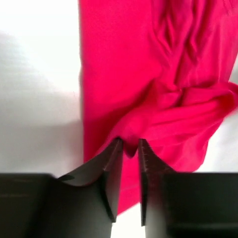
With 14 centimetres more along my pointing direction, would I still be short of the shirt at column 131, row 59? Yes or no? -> No.
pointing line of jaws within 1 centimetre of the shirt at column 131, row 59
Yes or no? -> No.
